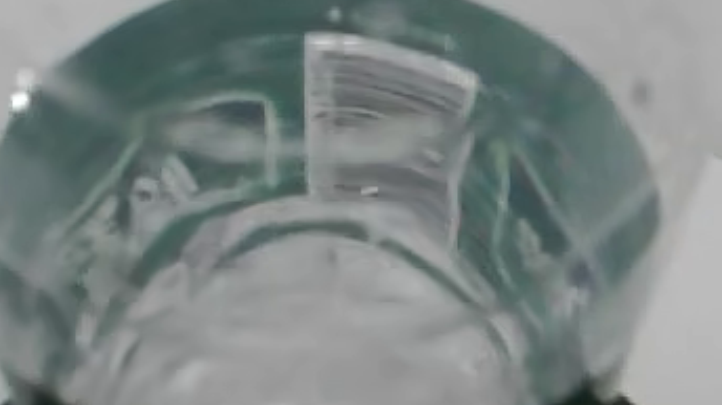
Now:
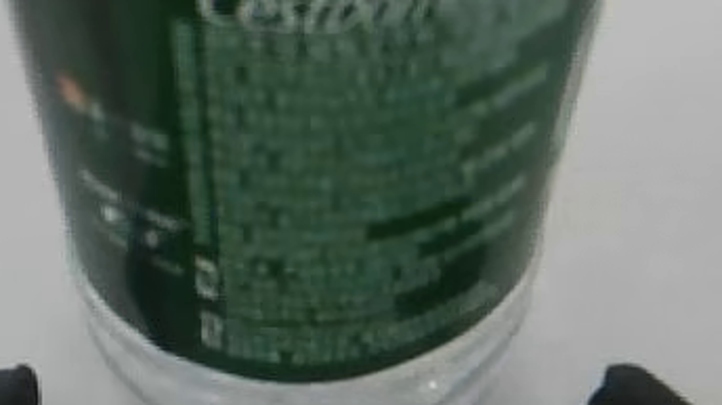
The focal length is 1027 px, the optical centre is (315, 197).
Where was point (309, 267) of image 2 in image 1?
moved
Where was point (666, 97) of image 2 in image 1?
out of view
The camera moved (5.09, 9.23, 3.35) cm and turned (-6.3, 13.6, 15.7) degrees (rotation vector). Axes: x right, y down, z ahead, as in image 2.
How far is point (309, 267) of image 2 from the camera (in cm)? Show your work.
In image 1: it moved, so can't triangulate
Depth by eye ≈ 9.2 cm
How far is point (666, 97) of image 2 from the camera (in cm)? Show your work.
In image 1: out of view, so can't triangulate
Depth by eye ≈ 17.4 cm
